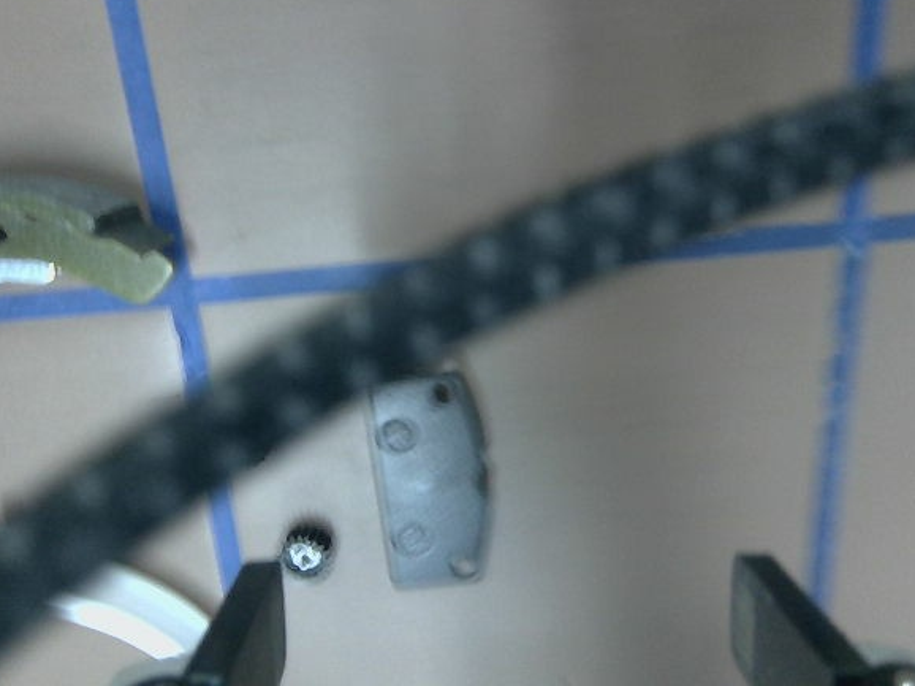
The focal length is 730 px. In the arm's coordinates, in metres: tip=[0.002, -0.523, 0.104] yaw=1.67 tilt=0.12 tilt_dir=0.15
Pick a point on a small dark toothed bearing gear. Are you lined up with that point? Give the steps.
Small dark toothed bearing gear: at (306, 552)
Spot straight below the gripper: (478, 386)
Gap right in the image ≈ -0.069 m
Gap up in the image ≈ -0.067 m
Image right, in the arm's axes = (cos(yaw), sin(yaw)) = (cos(1.67), sin(1.67)) = (-0.099, 0.995)
Image up, in the arm's axes = (-sin(yaw), cos(yaw)) = (-0.995, -0.099)
Move = gap right · image right + gap up · image up = -0.069 · (-0.099, 0.995) + (-0.067) · (-0.995, -0.099) = (0.073, -0.062) m
Target = tip + move = (0.002, -0.523) + (0.073, -0.062) = (0.075, -0.585) m
Distance to move = √(0.073² + (-0.062)²) = 0.096 m
Lined up (within 0.02 m)? 0.096 ≥ 0.02, so no
